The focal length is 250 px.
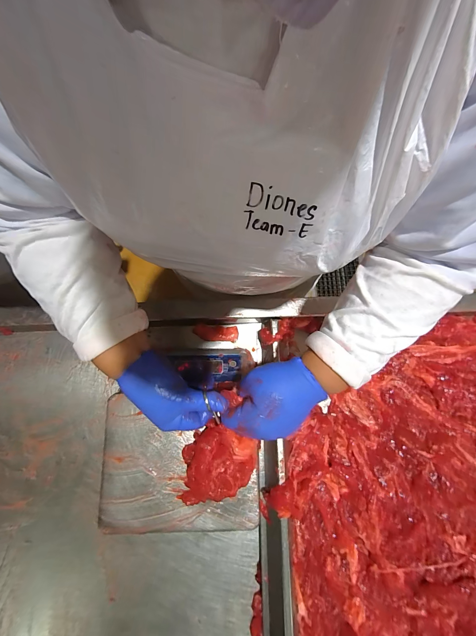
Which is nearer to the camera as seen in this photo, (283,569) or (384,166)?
(384,166)

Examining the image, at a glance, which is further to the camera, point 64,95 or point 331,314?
point 331,314

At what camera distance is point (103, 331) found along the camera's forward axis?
286 mm

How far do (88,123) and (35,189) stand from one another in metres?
0.110

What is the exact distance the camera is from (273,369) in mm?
304

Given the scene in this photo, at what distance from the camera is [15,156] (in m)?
0.212

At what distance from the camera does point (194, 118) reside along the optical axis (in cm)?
14.6

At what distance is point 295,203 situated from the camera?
0.183m

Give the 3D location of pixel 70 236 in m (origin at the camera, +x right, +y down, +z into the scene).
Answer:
(-0.185, -0.089, 0.281)

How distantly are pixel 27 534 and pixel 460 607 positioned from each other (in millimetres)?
716

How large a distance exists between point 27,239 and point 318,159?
28.6cm

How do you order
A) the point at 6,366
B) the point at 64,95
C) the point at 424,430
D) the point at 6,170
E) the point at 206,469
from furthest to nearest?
the point at 6,366, the point at 424,430, the point at 206,469, the point at 6,170, the point at 64,95

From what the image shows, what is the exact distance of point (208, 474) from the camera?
334mm

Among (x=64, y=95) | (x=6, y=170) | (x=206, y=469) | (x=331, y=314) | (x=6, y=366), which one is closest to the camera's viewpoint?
(x=64, y=95)

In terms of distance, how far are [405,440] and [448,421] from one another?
0.293ft

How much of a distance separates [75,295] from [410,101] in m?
0.320

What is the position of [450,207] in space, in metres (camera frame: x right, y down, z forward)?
(0.169, -0.088, 0.204)

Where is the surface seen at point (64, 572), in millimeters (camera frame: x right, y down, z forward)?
(-303, 444, 445)

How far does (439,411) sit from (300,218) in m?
0.489

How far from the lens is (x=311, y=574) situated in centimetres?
41.6

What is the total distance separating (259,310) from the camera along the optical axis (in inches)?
19.79

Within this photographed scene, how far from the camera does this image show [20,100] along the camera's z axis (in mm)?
162

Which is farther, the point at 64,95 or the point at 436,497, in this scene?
the point at 436,497
